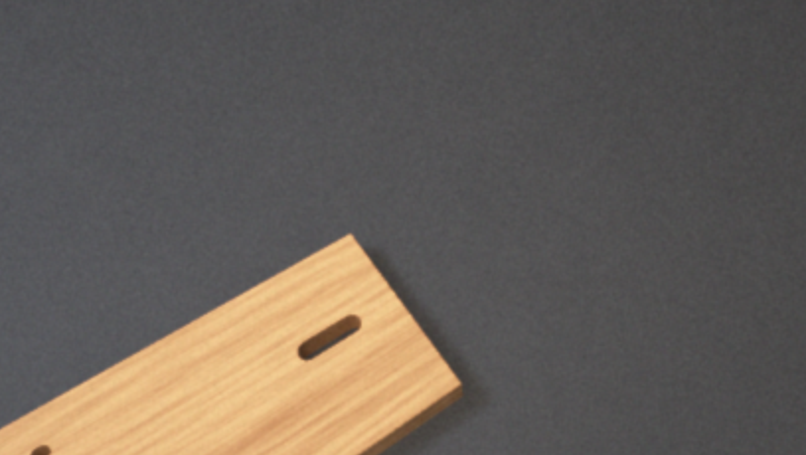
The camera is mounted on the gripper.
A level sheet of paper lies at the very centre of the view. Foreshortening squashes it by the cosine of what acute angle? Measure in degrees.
About 37 degrees

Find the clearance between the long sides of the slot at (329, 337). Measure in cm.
About 1.0 centimetres

